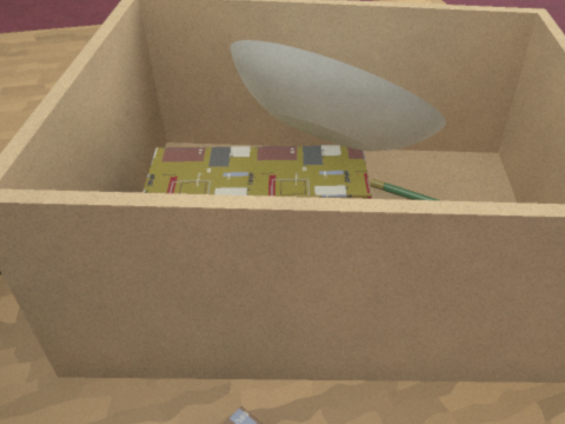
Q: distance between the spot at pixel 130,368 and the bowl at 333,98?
24.0 centimetres
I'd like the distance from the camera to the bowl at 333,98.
37.3 centimetres
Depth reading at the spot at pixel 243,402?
40.1 centimetres
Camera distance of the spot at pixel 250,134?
61.6 centimetres
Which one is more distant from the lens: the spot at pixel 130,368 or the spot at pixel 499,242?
the spot at pixel 130,368
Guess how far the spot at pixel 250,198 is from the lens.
30.4 centimetres
